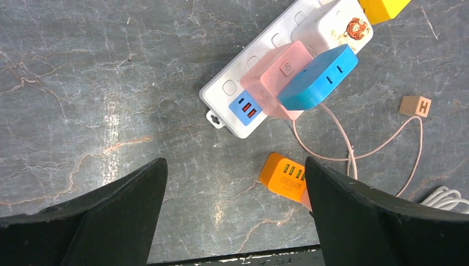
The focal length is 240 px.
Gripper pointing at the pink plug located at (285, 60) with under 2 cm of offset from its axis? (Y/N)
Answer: N
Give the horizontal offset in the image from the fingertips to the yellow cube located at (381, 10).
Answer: 16.4 cm to the right
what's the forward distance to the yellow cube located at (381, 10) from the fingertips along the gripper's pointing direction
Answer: 19.2 cm
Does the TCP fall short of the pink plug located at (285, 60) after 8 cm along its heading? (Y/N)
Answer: Y
